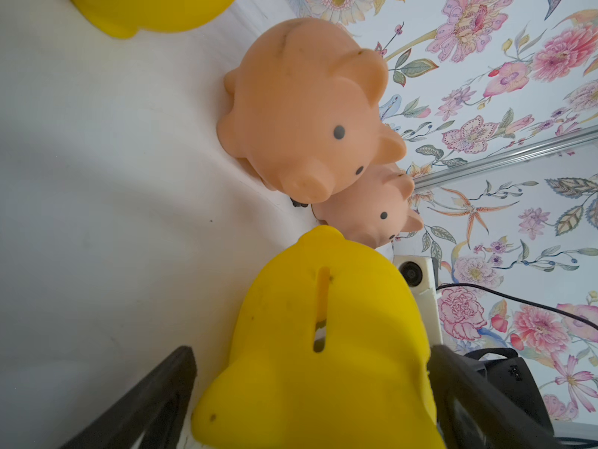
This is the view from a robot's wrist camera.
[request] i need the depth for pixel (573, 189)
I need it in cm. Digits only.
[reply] 68.5
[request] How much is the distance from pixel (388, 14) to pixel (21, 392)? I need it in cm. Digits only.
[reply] 60.4
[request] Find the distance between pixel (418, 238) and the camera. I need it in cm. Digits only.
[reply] 86.0
